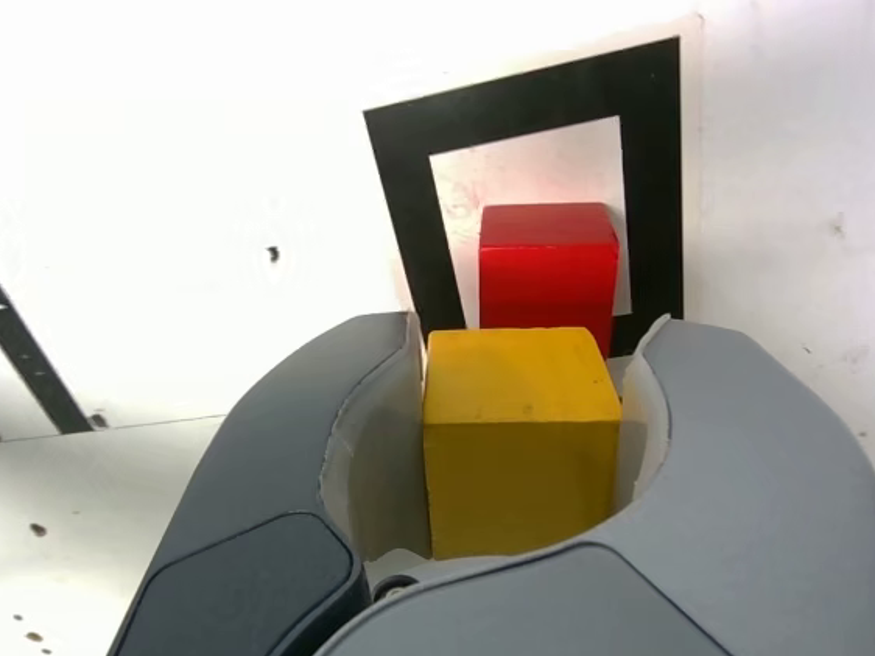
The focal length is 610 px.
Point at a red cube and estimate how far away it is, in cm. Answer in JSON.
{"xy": [548, 273], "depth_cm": 17.8}
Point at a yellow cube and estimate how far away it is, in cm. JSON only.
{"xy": [520, 452], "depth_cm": 11.9}
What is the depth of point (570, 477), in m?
0.120
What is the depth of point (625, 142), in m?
0.193
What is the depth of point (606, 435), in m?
0.115
